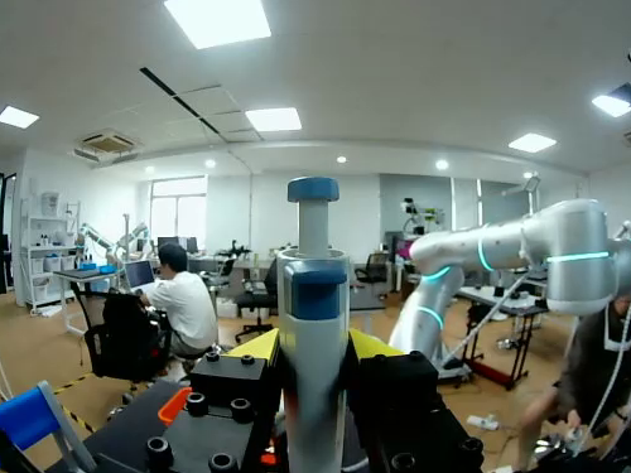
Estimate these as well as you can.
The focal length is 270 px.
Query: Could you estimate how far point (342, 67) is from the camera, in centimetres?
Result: It's about 196.0 centimetres away.
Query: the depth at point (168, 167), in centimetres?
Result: Close to 451.1 centimetres.
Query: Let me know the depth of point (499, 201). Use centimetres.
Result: 525.9 centimetres, roughly.
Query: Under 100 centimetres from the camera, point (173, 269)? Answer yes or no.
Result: no
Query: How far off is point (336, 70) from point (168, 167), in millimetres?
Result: That's roughly 3934 millimetres.
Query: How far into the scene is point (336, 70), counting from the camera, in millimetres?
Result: It's about 2007 millimetres away.
